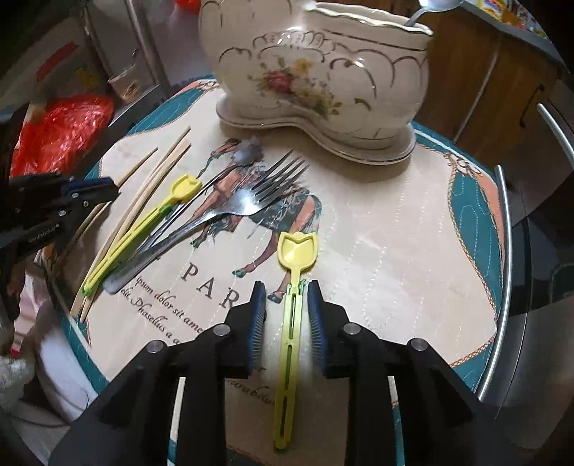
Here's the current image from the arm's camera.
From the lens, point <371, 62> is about 0.081 m away.
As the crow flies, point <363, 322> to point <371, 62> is 0.144 m.
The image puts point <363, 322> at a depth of 0.115 m.
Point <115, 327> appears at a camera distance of 0.117 m.
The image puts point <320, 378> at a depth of 0.103 m.
